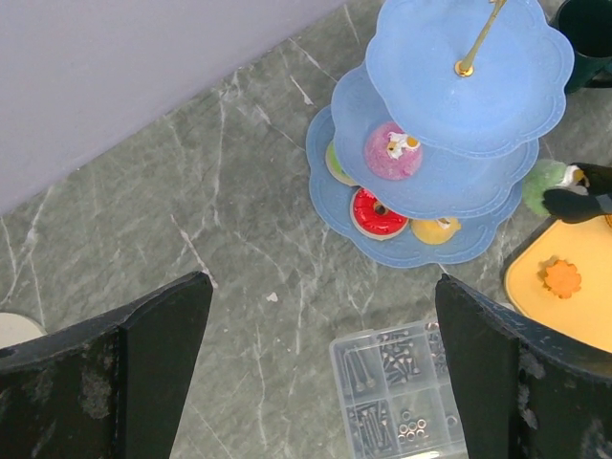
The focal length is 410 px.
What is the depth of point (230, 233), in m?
0.491
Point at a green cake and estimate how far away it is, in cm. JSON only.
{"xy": [540, 184], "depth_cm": 39.5}
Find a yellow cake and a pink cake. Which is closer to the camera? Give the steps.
Yellow cake: pixel (434, 229), depth ≈ 46.8 cm
Pink cake: pixel (392, 151), depth ≈ 37.2 cm
Comparison: 37.2 < 46.8
Closer: pink cake
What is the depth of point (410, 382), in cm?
42.5
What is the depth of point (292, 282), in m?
0.480
